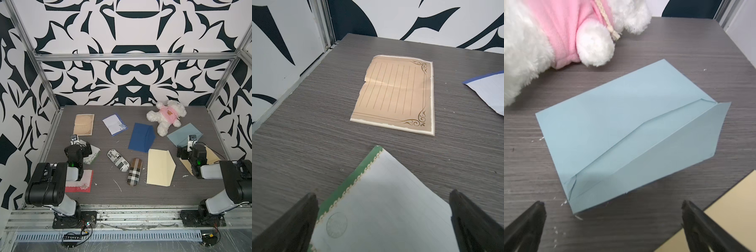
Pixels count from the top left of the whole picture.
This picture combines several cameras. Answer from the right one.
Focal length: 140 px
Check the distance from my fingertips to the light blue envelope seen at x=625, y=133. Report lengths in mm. 82 millimetres.
